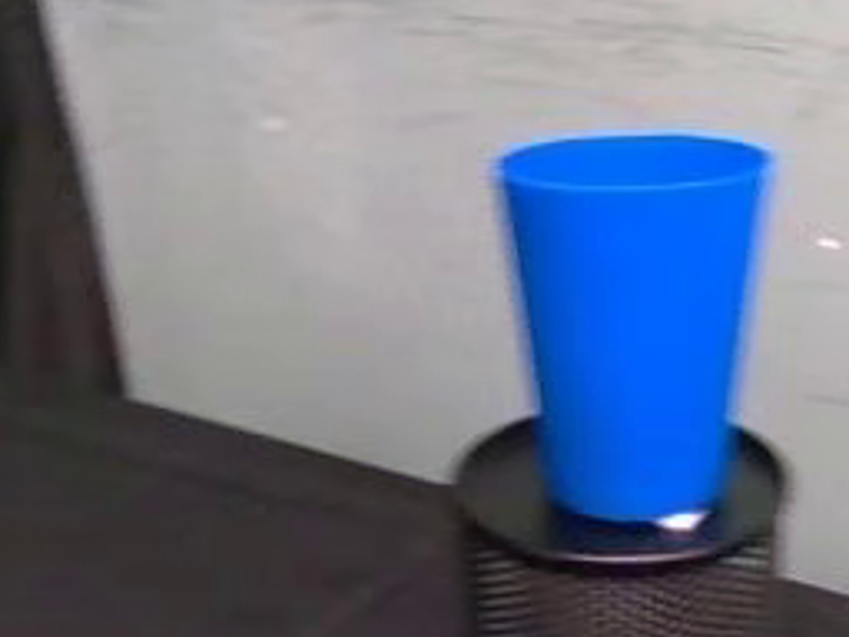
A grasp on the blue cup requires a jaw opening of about 49mm.
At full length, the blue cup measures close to 96mm.
